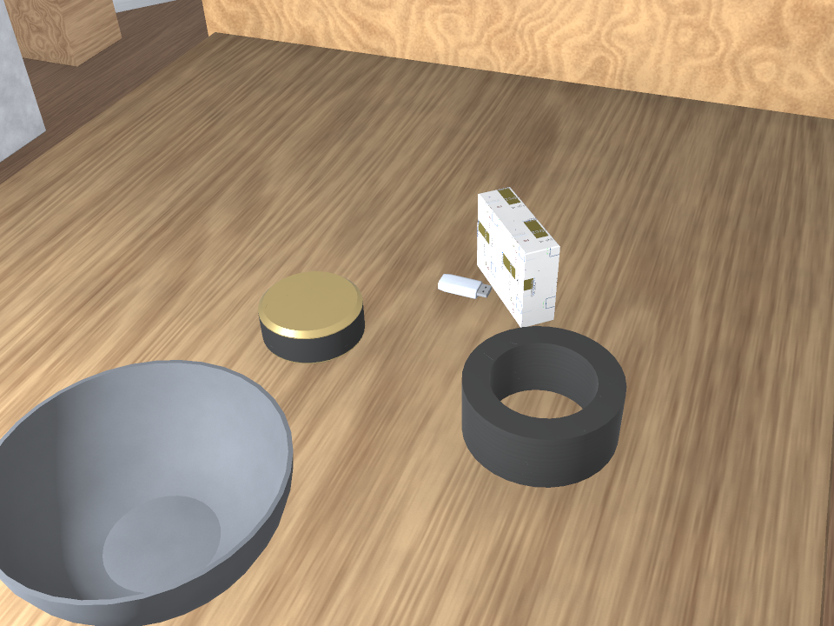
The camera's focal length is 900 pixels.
Is the plug near (463, 286) out past 50 cm from the camera?
[a] No [b] Yes
Answer: [b] Yes
Please identify which of the box near (517, 256) and the spot at pixel (513, 414) is nearest the camera.
[a] the box near (517, 256) [b] the spot at pixel (513, 414)
Answer: [b] the spot at pixel (513, 414)
Is the can near (312, 317) less than 40 cm away from where the picture was taken?
[a] Yes [b] No
Answer: [b] No
how about the spot at pixel (53, 500), is it farther than 140 cm from the camera
[a] No [b] Yes
Answer: [a] No
Work out how far the spot at pixel (140, 397) is from the camera's viewpoint.
[a] 39 cm [b] 25 cm [c] 97 cm [d] 62 cm
Answer: [d] 62 cm
depth from camera for the spot at pixel (269, 349)
[a] 279 cm [b] 142 cm [c] 72 cm
Answer: [c] 72 cm
Find the depth of the spot at pixel (286, 434).
[a] 81 cm [b] 56 cm
Answer: [b] 56 cm
